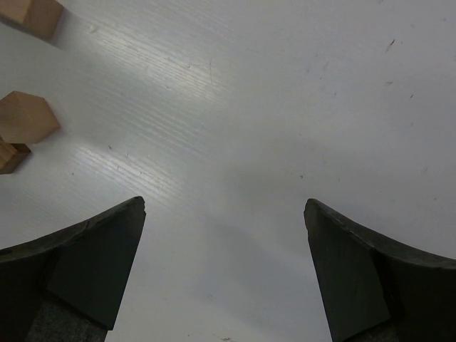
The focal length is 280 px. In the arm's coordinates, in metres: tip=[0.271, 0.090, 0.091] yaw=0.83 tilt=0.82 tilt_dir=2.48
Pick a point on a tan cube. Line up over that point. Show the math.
Tan cube: at (13, 153)
Spot straight below the gripper: (237, 186)
Offset right in the image ≈ -0.188 m
Offset up in the image ≈ 0.027 m
Image right, in the arm's axes = (cos(yaw), sin(yaw)) = (cos(0.83), sin(0.83)) = (0.675, 0.738)
Image up, in the arm's axes = (-sin(yaw), cos(yaw)) = (-0.738, 0.675)
Move = offset right * image right + offset up * image up = -0.188 * (0.675, 0.738) + 0.027 * (-0.738, 0.675) = (-0.147, -0.121) m
Goal = tip + move = (0.271, 0.090) + (-0.147, -0.121) = (0.124, -0.031) m
Distance to move = sqrt((-0.147)^2 + (-0.121)^2) = 0.190 m
Already lined up (within 0.02 m)? 0.190 >= 0.02, so no
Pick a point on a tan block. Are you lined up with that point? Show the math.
Tan block: at (27, 119)
Spot straight below the gripper: (237, 186)
Offset right in the image ≈ -0.160 m
Offset up in the image ≈ 0.053 m
Image right, in the arm's axes = (cos(yaw), sin(yaw)) = (cos(0.83), sin(0.83)) = (0.675, 0.738)
Image up, in the arm's axes = (-sin(yaw), cos(yaw)) = (-0.738, 0.675)
Move = offset right * image right + offset up * image up = -0.160 * (0.675, 0.738) + 0.053 * (-0.738, 0.675) = (-0.147, -0.082) m
Goal = tip + move = (0.271, 0.090) + (-0.147, -0.082) = (0.124, 0.008) m
Distance to move = sqrt((-0.147)^2 + (-0.082)^2) = 0.168 m
Lined up (within 0.02 m)? 0.168 >= 0.02, so no
